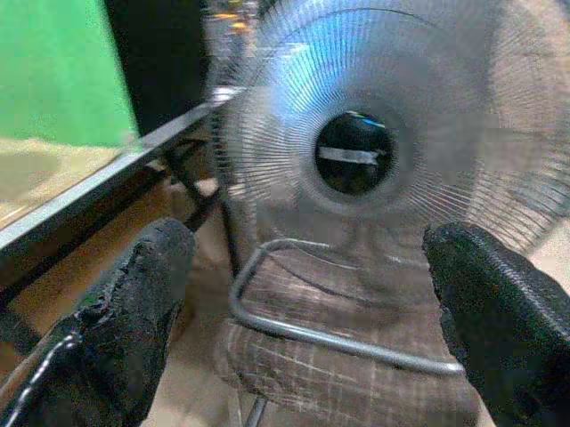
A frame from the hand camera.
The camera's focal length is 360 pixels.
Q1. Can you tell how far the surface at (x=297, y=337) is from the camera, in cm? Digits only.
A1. 50.2

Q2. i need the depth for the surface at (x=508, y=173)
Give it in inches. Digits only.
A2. 14.2

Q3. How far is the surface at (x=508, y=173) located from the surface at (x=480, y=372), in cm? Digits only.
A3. 34.5

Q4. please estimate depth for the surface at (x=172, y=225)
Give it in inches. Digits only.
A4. 3.7

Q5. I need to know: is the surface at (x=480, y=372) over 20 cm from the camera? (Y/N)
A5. N.

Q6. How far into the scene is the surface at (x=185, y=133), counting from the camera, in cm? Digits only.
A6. 53.0

